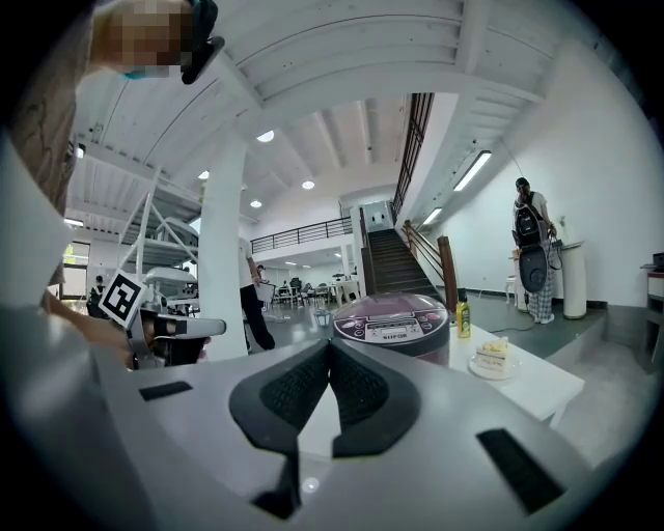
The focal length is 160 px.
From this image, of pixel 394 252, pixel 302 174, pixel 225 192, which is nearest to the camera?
pixel 225 192

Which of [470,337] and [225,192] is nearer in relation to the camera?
[470,337]

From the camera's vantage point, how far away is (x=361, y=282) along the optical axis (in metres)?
2.691

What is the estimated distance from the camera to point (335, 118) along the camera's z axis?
449.5 cm

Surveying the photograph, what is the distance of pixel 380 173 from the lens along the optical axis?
6.865 meters

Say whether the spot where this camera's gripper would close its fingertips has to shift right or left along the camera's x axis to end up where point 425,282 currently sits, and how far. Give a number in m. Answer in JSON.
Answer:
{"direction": "right", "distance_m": 2.027}

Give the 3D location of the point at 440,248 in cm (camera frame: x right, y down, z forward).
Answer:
(185.3, -24.9, 235.0)

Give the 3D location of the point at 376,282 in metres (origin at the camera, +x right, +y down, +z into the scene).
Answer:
(1.034, 0.456, 3.540)

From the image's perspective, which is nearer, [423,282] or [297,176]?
[423,282]

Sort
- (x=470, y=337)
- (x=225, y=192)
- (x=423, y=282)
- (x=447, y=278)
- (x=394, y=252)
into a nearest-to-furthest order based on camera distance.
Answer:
(x=470, y=337)
(x=225, y=192)
(x=447, y=278)
(x=423, y=282)
(x=394, y=252)

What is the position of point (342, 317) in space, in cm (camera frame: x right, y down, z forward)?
(2.4, 11.4, 31.5)

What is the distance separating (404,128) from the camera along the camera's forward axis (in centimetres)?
461.1

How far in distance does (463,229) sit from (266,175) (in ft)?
26.796

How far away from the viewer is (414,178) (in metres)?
2.895

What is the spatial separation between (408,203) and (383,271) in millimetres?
1953

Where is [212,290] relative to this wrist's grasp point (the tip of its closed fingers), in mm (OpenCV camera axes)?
(-865, 152, 869)

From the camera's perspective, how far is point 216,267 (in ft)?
3.369

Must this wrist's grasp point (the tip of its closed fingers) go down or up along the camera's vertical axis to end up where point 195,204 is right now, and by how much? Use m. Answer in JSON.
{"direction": "up", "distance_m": 0.599}

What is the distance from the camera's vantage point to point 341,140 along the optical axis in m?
5.579

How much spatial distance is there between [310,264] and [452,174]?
24.193 feet

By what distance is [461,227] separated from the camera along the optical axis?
11.120ft

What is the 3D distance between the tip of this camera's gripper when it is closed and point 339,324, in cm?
20.1

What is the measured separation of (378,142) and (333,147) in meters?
1.944

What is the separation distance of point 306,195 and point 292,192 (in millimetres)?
937

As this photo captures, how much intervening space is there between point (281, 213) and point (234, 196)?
25.071 feet

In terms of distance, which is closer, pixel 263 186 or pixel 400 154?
pixel 400 154

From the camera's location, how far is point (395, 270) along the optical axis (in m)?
3.754
